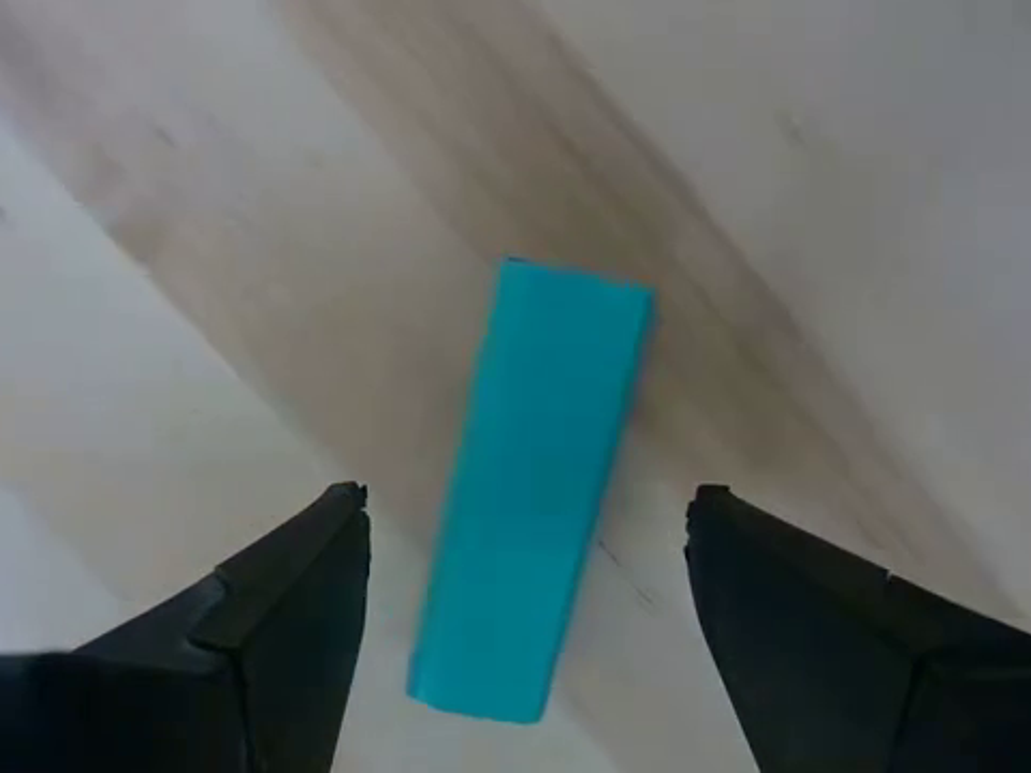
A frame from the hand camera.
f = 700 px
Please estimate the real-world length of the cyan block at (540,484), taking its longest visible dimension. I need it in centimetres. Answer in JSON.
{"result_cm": 7.5}
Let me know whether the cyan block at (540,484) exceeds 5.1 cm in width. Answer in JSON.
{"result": false}
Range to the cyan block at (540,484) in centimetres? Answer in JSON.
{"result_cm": 11.0}
